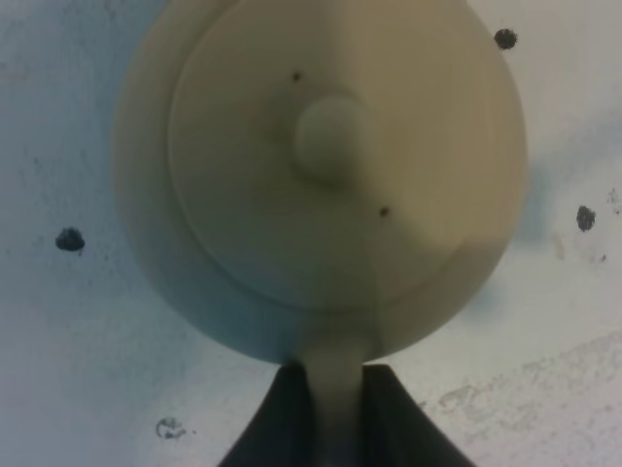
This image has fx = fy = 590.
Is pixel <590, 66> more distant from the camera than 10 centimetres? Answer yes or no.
Yes.
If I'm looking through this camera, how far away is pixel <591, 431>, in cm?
18.3 centimetres.
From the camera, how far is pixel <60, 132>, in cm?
17.6 centimetres.
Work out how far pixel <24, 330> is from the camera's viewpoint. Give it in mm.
182 millimetres.
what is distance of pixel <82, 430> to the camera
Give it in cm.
18.5 centimetres.
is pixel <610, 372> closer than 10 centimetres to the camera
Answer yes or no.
No.
